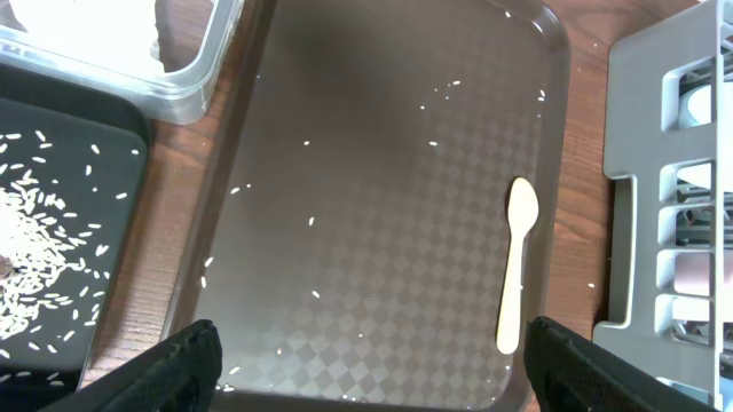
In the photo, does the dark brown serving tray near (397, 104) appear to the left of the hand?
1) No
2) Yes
1
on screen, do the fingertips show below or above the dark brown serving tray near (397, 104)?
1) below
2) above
1
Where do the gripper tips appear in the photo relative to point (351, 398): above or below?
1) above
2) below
1
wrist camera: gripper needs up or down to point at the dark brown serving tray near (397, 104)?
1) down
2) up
2
